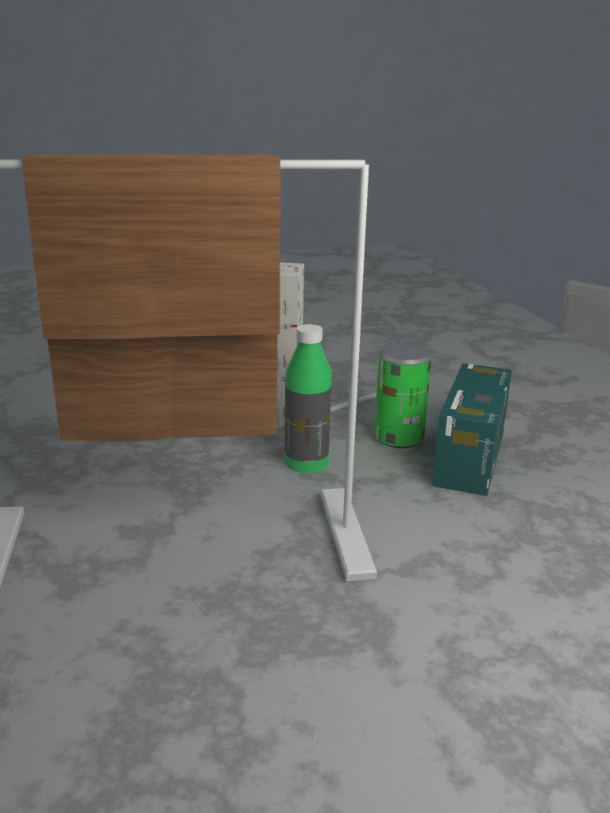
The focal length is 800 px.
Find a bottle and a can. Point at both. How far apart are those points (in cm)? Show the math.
Bottle: pixel (307, 403), depth ≈ 93.3 cm
Can: pixel (402, 395), depth ≈ 100.0 cm
Offset in the image plane ≈ 11.9 cm
Depth offset = 100.0 - 93.3 = 6.7 cm
Distance = √(offset in the image plane² + depth offset²) = √(11.9² + 6.7²) = 13.7 cm
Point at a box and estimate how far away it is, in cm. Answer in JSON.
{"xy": [471, 429], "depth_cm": 90.2}
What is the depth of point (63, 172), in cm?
65.3
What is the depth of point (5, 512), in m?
0.856
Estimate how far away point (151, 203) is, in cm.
67.2
